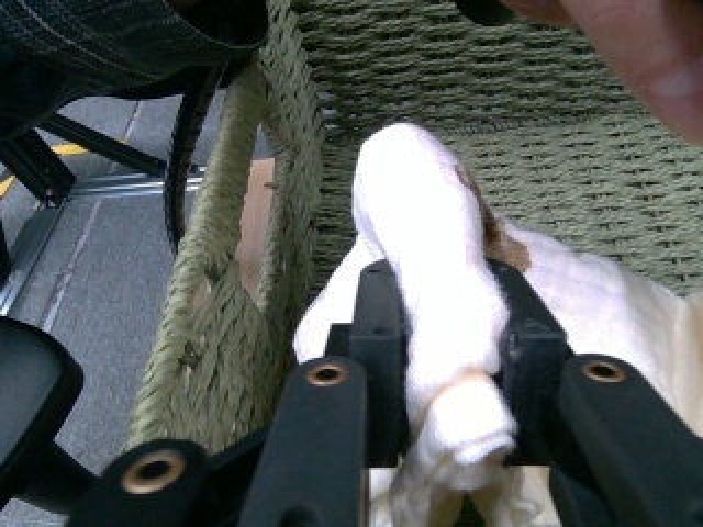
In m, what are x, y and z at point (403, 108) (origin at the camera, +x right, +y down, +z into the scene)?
(0.032, -0.096, 0.294)

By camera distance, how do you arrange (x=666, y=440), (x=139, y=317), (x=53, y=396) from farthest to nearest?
(x=139, y=317) → (x=53, y=396) → (x=666, y=440)

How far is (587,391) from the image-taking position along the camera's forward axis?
0.059 m

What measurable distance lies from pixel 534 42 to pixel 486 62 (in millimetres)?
28

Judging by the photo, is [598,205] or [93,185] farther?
[93,185]

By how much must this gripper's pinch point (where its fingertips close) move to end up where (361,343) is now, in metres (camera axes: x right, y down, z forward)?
(-0.017, 0.005, -0.040)

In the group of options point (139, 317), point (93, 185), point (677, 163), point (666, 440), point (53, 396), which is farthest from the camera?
point (93, 185)

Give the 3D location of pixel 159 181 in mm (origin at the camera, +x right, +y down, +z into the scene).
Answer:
(-516, -223, 1342)

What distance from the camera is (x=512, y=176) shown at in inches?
10.53

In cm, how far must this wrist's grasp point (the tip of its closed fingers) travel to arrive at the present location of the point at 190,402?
6.4

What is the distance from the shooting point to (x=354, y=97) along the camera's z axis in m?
0.293

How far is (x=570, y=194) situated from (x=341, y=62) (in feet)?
0.491

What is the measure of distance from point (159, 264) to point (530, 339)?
1207mm

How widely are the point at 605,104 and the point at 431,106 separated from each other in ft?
0.347

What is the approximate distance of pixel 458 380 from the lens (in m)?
0.070

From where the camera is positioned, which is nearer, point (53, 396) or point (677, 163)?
point (53, 396)

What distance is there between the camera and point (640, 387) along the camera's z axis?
5.9 centimetres

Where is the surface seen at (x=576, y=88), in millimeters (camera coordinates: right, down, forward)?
(134, -104, 271)

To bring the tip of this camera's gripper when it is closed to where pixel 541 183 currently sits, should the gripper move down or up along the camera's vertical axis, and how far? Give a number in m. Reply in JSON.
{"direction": "up", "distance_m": 0.052}

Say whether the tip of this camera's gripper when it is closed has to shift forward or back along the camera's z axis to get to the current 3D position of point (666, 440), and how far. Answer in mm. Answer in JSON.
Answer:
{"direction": "back", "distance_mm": 61}

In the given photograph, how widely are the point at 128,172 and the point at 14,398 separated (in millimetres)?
1281

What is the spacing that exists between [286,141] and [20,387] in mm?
163

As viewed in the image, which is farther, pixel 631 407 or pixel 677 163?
pixel 677 163

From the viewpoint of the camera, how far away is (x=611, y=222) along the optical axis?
0.241m

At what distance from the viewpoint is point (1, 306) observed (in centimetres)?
118.0

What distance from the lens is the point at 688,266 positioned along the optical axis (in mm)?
220

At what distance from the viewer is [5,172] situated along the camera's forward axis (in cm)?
142.9
